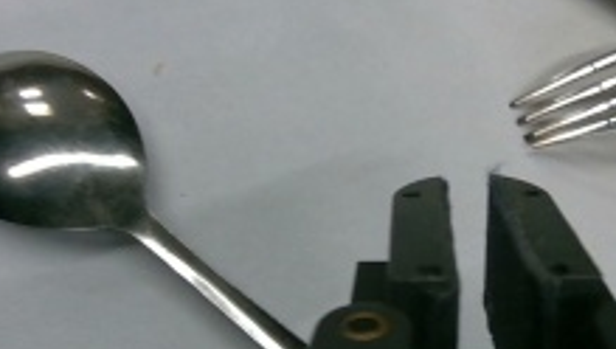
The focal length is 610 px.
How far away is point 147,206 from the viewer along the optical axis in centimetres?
13.9

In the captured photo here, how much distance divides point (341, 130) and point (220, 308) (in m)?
0.051

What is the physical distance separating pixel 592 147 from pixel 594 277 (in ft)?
0.324

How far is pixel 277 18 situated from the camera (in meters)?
0.162

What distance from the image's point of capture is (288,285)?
135mm

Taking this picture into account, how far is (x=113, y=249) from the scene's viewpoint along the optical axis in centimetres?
13.4

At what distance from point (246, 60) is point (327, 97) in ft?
0.072

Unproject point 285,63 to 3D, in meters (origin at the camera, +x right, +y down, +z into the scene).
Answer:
(-0.005, -0.028, 0.157)

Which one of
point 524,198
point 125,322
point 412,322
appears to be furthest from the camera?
point 125,322

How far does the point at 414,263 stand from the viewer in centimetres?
7.9

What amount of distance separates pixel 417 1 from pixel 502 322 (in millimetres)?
107

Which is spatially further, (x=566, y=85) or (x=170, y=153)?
(x=566, y=85)

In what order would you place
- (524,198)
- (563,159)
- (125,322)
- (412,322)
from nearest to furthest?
(412,322) < (524,198) < (125,322) < (563,159)

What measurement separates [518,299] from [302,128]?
0.265ft

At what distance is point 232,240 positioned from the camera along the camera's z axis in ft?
0.452

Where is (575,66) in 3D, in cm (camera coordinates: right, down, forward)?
(7.8, -3.2, 16.9)

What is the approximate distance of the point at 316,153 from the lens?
0.148 m

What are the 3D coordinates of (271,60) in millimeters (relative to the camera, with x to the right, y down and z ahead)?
(-8, -28, 157)

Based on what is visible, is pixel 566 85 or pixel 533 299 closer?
pixel 533 299

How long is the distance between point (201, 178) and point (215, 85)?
24mm

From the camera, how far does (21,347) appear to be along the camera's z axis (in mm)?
125

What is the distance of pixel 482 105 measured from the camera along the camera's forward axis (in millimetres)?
159

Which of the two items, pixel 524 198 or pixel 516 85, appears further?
pixel 516 85
